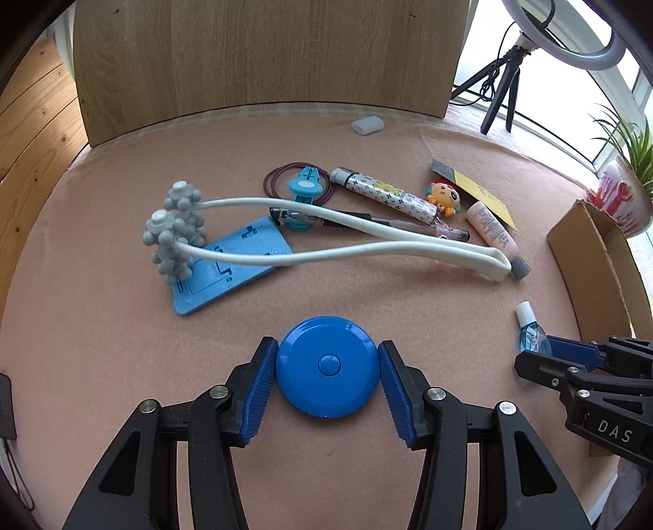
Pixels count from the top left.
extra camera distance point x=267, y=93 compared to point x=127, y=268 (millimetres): 117
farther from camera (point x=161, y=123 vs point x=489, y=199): point x=161, y=123
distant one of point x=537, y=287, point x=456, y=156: point x=456, y=156
